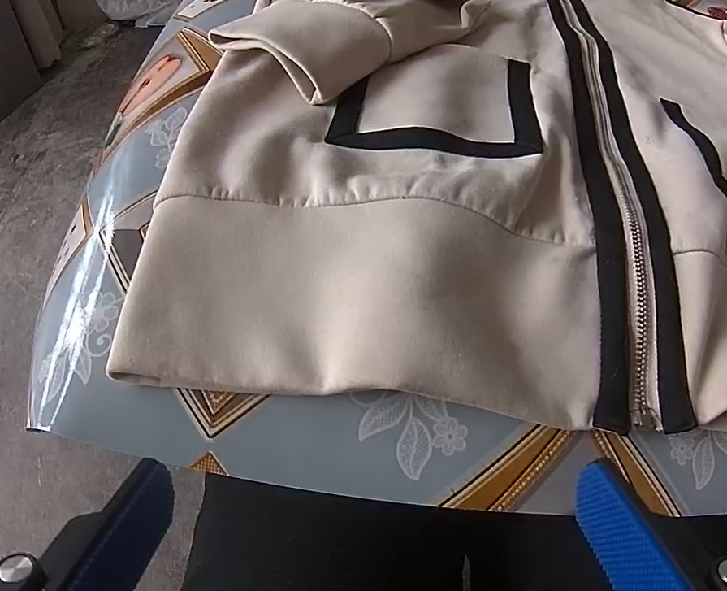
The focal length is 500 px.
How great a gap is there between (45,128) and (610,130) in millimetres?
1262

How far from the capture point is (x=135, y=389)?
0.190 metres

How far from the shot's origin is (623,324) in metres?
0.214

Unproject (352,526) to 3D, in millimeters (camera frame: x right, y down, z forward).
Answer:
(-5, 110, 222)

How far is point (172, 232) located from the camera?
219mm

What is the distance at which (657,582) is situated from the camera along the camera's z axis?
0.065 m

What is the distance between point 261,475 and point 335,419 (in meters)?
0.036

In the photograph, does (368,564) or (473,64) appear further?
(473,64)

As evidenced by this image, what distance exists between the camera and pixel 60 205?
34.66 inches

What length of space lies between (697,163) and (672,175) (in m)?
0.022

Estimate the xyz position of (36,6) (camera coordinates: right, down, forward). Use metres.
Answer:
(-0.938, -0.851, 1.030)

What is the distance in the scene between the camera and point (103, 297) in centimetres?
21.2

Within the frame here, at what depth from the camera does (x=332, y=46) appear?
0.284m

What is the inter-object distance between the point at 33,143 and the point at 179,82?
1.000m

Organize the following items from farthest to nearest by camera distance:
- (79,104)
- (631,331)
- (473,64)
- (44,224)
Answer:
(79,104), (44,224), (473,64), (631,331)

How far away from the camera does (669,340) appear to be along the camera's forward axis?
0.205 meters

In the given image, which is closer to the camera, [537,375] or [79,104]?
[537,375]

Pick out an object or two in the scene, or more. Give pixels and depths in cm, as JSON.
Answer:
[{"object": "patterned table", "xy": [369, 440], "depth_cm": 18.7}, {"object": "cream zip-up jacket", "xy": [450, 236], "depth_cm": 22.2}]
